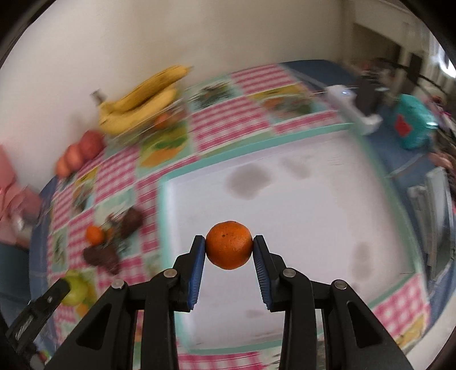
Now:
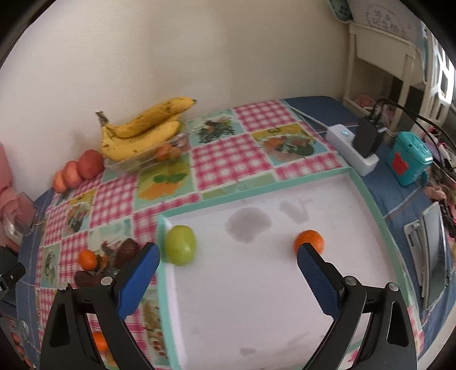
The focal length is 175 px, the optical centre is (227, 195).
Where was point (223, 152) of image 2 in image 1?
[221, 115]
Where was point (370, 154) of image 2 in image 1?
[371, 113]
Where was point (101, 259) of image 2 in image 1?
[107, 232]
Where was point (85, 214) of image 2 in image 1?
[89, 192]
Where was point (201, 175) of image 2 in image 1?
[200, 137]
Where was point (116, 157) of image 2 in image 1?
[115, 131]
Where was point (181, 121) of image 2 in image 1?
[177, 89]
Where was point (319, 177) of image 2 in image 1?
[319, 132]
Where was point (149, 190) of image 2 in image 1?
[150, 158]
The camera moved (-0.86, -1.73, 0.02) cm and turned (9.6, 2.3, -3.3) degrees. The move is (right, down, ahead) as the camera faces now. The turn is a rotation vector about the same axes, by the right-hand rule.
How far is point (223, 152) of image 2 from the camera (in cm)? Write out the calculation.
Same point in image 1: (221, 115)
Lens distortion: too large to triangulate
Estimated depth ≈ 31.6 cm
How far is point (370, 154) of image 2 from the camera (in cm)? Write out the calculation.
Same point in image 1: (371, 113)
Lens distortion: too large to triangulate
Estimated depth ≈ 21.9 cm
